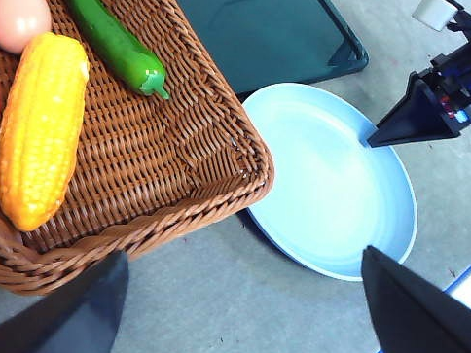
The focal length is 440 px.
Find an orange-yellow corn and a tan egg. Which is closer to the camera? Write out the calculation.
Orange-yellow corn: at (43, 114), depth ≈ 27.1 cm
Tan egg: at (18, 8), depth ≈ 30.8 cm
Compare the depths: 27.1 < 30.8
Closer to the camera: orange-yellow corn
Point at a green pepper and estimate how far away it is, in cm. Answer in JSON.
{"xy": [127, 58], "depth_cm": 33.9}
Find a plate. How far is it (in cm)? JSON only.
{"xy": [340, 197], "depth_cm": 42.2}
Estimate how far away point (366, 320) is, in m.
0.37
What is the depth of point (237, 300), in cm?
32.6
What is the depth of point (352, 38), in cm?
57.1
